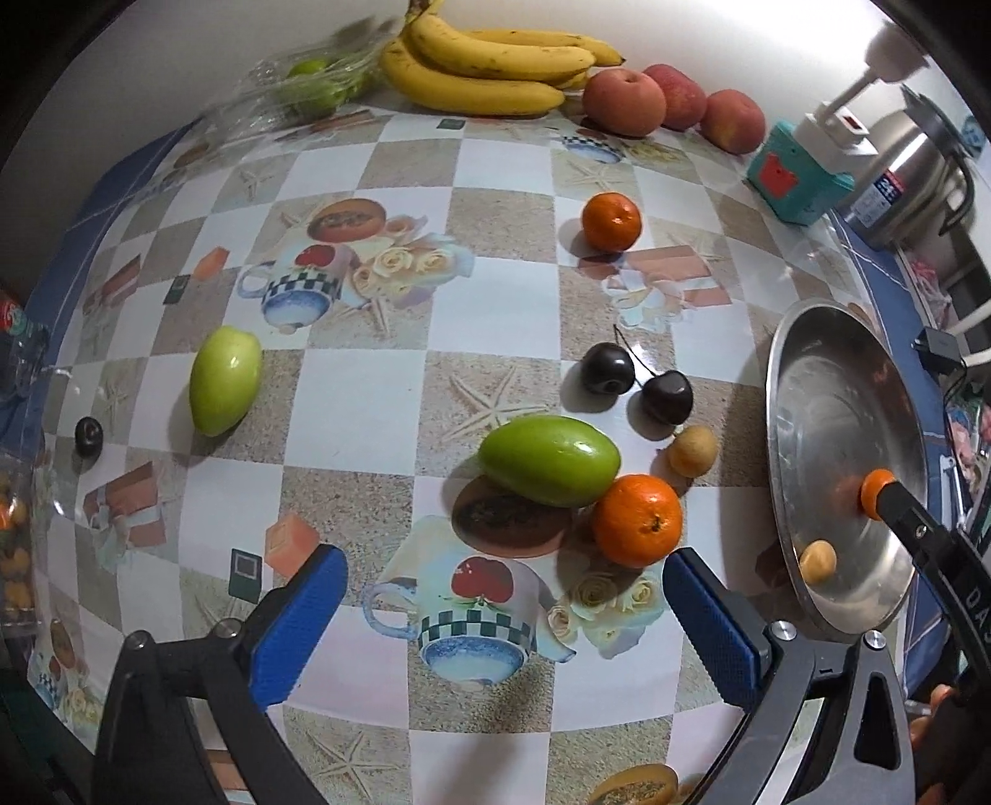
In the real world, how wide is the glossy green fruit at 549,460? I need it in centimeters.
3.5 cm
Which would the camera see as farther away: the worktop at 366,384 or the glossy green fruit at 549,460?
the worktop
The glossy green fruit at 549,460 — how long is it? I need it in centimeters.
5.2 cm
